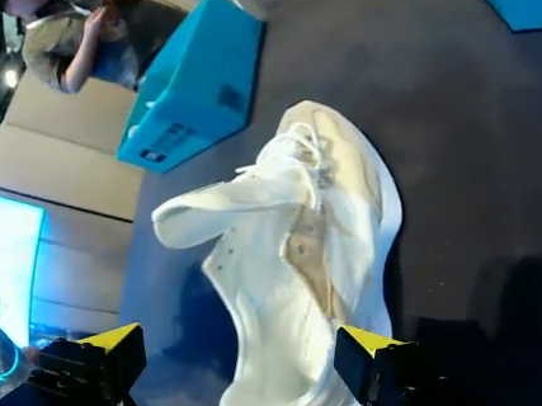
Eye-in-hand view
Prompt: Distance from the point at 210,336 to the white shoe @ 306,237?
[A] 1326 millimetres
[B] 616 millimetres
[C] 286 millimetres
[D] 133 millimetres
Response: C

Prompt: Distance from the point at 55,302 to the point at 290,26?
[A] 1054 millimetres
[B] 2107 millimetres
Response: B

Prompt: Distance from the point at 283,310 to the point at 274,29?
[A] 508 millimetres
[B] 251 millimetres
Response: A

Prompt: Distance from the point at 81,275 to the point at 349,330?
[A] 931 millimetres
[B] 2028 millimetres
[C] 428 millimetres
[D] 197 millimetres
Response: B

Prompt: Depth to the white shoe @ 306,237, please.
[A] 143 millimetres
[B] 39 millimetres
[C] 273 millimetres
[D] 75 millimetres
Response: A

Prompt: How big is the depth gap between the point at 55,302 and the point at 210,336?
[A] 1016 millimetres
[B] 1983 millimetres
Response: A

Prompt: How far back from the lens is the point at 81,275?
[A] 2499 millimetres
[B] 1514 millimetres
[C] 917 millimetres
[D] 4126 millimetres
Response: B

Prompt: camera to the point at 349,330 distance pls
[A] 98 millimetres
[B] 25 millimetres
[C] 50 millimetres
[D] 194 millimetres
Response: A

